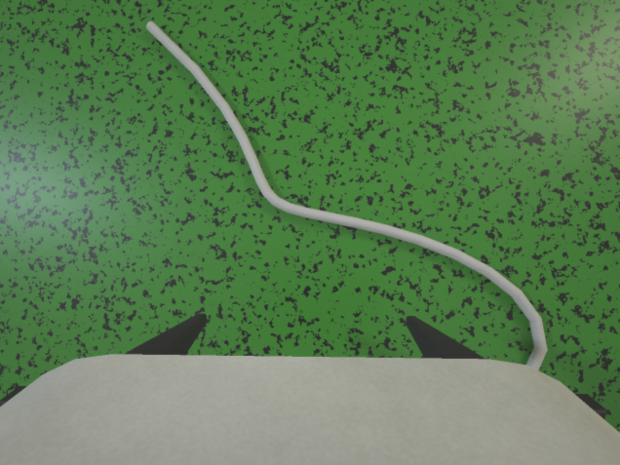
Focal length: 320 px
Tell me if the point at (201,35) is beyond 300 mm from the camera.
no
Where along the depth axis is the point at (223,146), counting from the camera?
200 mm
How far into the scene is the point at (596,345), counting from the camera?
177 mm
